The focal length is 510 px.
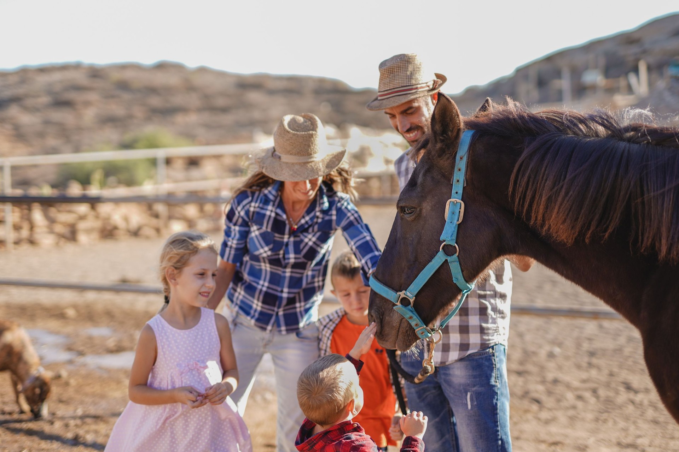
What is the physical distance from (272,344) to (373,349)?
533 millimetres

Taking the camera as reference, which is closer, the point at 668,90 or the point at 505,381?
the point at 505,381

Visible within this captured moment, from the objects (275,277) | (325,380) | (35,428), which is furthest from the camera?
(35,428)

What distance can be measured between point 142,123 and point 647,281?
3796 cm

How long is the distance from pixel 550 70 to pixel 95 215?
47.4 m

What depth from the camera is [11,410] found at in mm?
3727

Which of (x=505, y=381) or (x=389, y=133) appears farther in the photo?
(x=389, y=133)

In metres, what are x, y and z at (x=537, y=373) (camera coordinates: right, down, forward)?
(1.86, 1.39, 4.81)

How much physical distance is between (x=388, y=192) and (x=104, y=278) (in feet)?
42.1

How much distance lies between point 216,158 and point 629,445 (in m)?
17.4

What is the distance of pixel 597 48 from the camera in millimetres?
47719

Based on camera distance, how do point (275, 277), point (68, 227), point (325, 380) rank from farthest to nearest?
point (68, 227), point (275, 277), point (325, 380)

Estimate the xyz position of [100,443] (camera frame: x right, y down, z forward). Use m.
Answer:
(-1.59, 1.45, 3.40)

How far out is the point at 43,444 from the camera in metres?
3.29

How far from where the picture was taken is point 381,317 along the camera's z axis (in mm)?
1884

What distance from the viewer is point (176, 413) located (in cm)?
221

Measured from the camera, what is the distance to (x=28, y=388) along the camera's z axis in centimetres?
356

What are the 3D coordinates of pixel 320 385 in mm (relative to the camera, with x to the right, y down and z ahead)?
(-65, 543, 1747)

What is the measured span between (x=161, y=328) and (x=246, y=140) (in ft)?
83.8

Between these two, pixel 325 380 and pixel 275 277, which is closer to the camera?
pixel 325 380

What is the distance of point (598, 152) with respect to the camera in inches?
60.1

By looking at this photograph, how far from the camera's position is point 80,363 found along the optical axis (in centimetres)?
483

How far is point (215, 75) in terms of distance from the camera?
1869 inches
